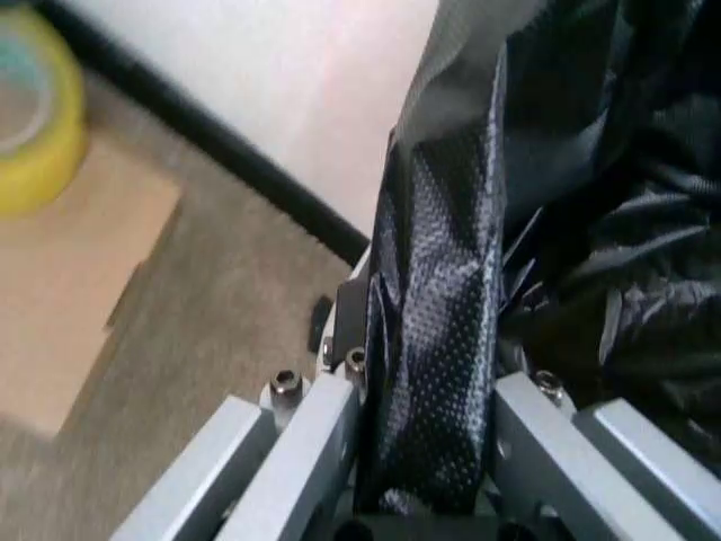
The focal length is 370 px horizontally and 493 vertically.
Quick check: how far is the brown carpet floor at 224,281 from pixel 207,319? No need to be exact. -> 4 cm
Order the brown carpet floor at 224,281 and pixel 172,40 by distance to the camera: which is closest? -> pixel 172,40
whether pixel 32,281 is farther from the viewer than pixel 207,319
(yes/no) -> no
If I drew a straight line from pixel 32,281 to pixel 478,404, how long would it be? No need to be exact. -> 32 cm
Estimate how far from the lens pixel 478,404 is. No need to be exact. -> 8 cm
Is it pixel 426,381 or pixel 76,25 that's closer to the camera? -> pixel 426,381
